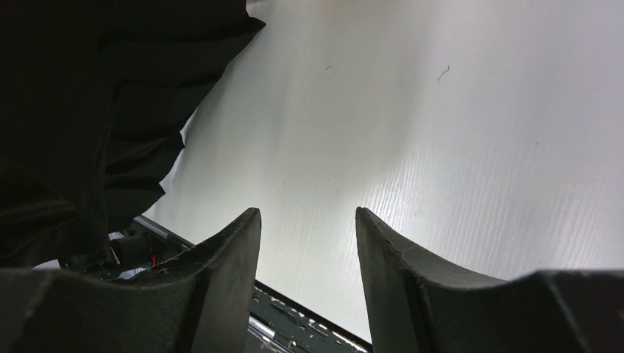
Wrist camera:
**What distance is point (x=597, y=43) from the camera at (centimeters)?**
Around 25.0 centimeters.

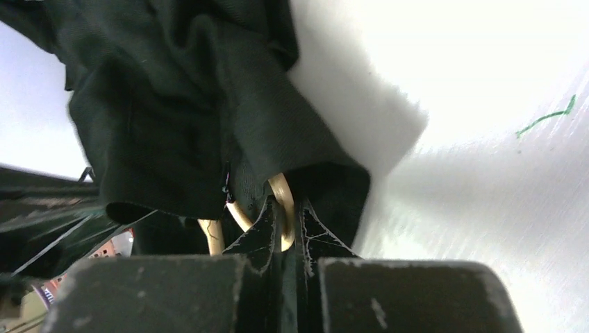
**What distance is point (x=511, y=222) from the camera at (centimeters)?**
Around 10.3 centimeters.

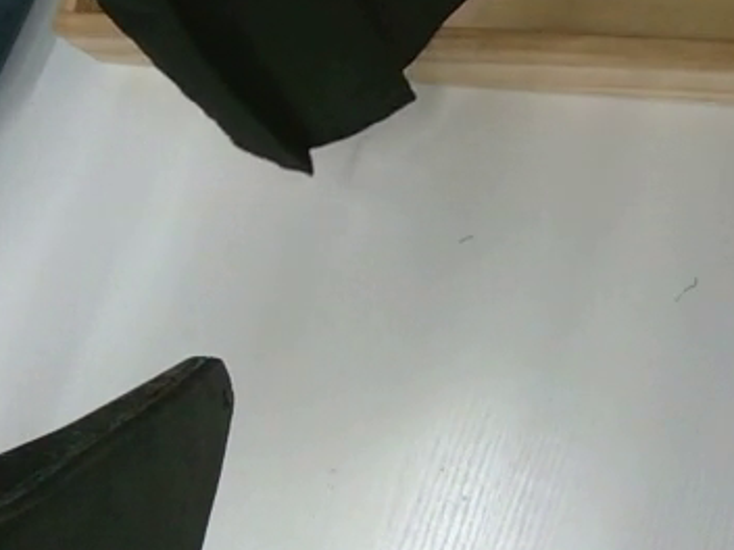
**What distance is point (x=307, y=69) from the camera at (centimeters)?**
Around 46.1 centimeters.

